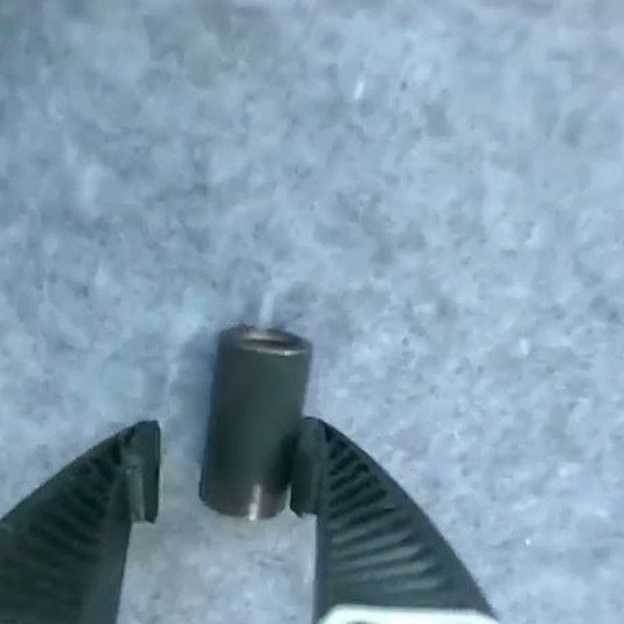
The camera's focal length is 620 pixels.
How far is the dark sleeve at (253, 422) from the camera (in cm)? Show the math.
True size ~ 1.9 cm
Opposite edges: (208, 417), (298, 428)
Size in the image = sqrt((298 - 208)**2 + (428 - 417)**2) = 91 px
Distance from the camera = focal length * true size / size in the image = 620 * 1.9 / 91 = 12.9 cm
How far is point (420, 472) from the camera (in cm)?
14.1
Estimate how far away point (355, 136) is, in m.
0.126
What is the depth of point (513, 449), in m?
0.141
